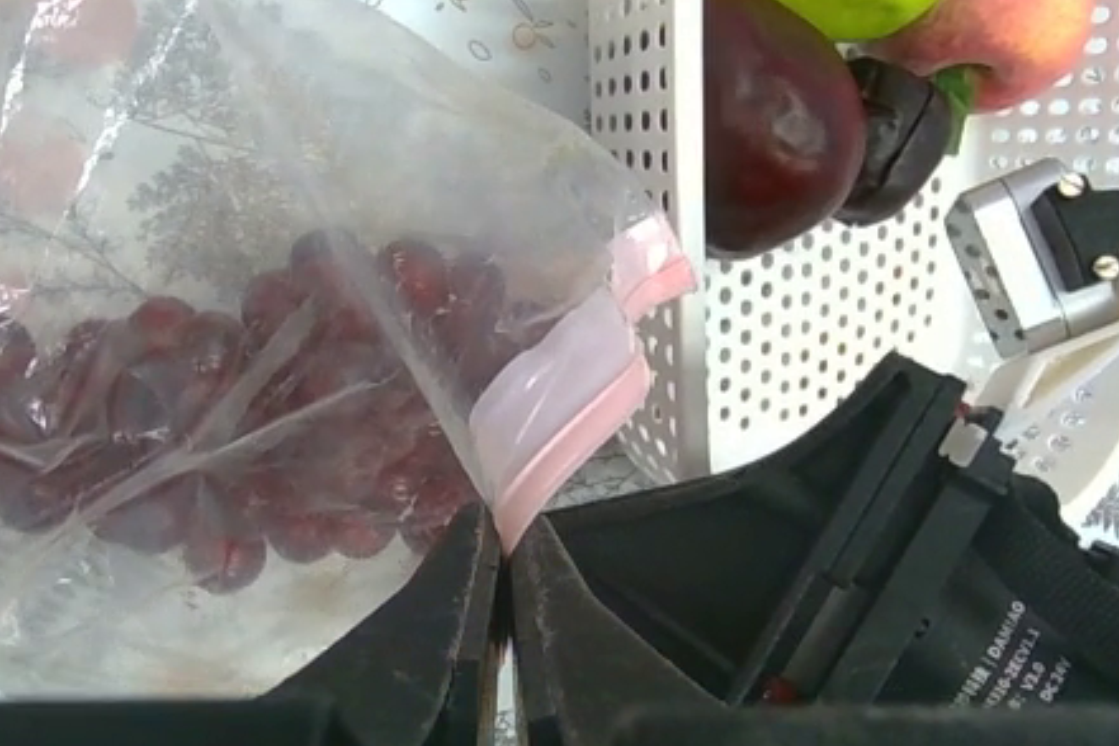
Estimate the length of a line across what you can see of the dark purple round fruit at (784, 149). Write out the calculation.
Actual size: about 7.0 cm
Endpoints: (782, 7), (786, 240)
Size in pixels = sqrt((786 - 782)^2 + (240 - 7)^2) = 233 px
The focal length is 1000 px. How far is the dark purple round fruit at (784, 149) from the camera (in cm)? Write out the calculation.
Depth = focal length * actual size / size in pixels = 1000 * 7.0 / 233 = 30.0 cm
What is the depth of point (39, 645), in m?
0.282
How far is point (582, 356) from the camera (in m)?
0.154
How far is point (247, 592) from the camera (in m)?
0.295
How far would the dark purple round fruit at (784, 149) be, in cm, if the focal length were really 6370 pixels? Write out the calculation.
Depth = focal length * actual size / size in pixels = 6370 * 7.0 / 233 = 191.4 cm
